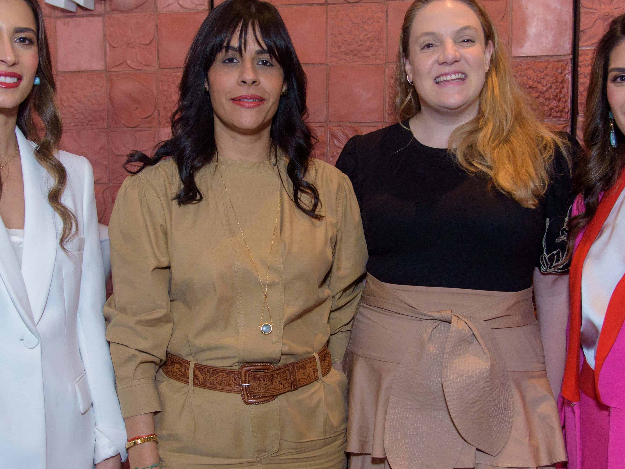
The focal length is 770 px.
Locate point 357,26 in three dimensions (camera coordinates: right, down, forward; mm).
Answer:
(132, -612, 2284)

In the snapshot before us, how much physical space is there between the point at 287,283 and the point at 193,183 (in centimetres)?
32

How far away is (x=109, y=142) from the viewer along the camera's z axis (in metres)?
2.44

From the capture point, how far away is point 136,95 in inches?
94.9

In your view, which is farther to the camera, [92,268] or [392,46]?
[392,46]

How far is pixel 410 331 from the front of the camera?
1801 mm

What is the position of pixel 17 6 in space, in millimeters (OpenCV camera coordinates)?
(-625, -481, 1632)

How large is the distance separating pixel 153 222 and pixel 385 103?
869 mm

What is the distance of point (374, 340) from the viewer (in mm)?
1856

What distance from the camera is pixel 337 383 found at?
1.86m

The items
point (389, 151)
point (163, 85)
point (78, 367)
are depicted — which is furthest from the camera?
point (163, 85)

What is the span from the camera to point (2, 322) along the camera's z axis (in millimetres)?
1493

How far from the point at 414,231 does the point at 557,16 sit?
31.9 inches

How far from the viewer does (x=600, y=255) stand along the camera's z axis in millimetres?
1700

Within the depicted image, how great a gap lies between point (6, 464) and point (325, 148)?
1.29 meters

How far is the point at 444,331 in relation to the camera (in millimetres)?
1767

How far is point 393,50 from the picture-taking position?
7.44 feet

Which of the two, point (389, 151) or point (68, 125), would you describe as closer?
point (389, 151)

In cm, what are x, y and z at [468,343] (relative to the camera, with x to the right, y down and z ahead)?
(36, 25, 175)

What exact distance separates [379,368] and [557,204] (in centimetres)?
58

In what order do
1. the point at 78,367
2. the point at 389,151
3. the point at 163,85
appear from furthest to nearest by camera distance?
1. the point at 163,85
2. the point at 389,151
3. the point at 78,367

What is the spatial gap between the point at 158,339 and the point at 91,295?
182mm

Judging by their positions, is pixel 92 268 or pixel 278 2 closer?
pixel 92 268
